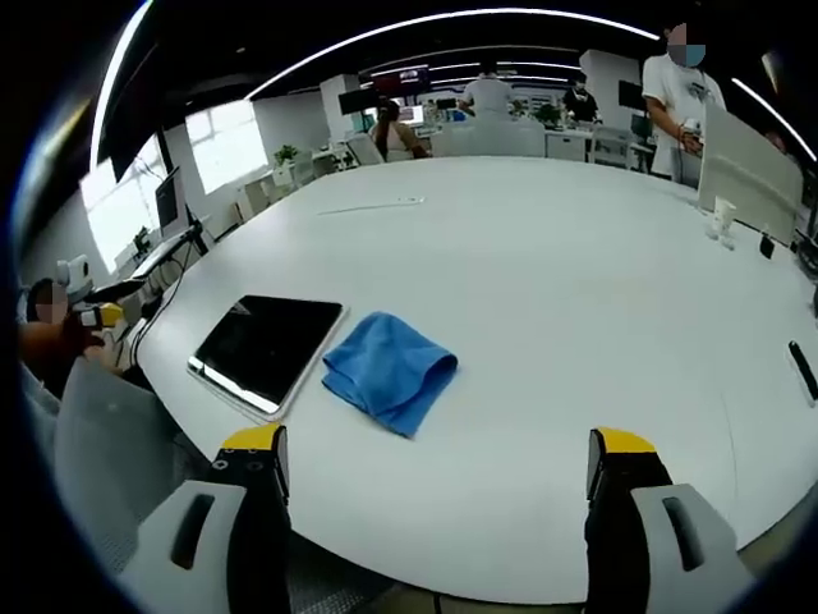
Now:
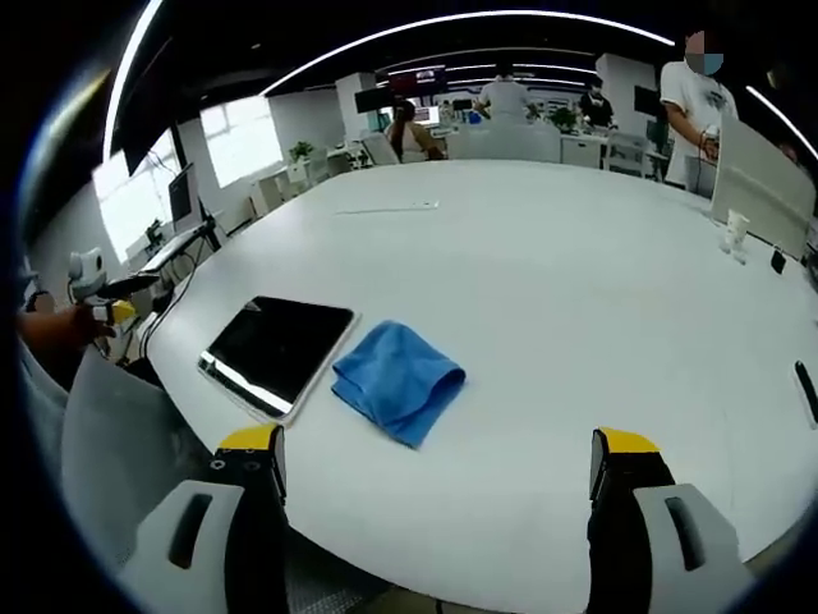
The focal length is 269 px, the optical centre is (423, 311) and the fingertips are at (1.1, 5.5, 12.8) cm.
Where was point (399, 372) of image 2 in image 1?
[388, 363]
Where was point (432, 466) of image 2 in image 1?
[427, 457]
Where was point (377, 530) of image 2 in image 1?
[375, 525]
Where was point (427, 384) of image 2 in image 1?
[419, 372]
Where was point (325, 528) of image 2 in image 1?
[322, 527]
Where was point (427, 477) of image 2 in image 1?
[423, 469]
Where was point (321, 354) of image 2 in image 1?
[310, 350]
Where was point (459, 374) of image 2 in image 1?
[451, 360]
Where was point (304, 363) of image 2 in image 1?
[294, 360]
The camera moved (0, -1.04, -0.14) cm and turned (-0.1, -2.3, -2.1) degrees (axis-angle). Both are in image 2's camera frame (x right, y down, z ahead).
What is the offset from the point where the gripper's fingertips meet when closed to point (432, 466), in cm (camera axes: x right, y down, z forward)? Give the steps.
In image 1: (427, 457)
Lens distortion: too large to triangulate
Estimated depth ~ 17.5 cm
Right of the camera ~ 0.7 cm
Down from the camera ~ 11.4 cm
From the fingertips = (right, down, depth) - fingertips = (0.7, 11.4, 17.5) - (1.1, 5.5, 12.8) = (-0.4, 5.9, 4.7) cm
If I closed now, would that point be between the fingertips? no
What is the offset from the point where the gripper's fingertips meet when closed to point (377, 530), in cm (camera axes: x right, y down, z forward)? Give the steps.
In image 1: (375, 525)
Lens distortion: too large to triangulate
Estimated depth ~ 14.0 cm
Right of the camera ~ -3.2 cm
Down from the camera ~ 15.3 cm
From the fingertips = (right, down, depth) - fingertips = (-3.2, 15.3, 14.0) - (1.1, 5.5, 12.8) = (-4.3, 9.8, 1.2) cm
If I closed now, would that point be between the fingertips? no
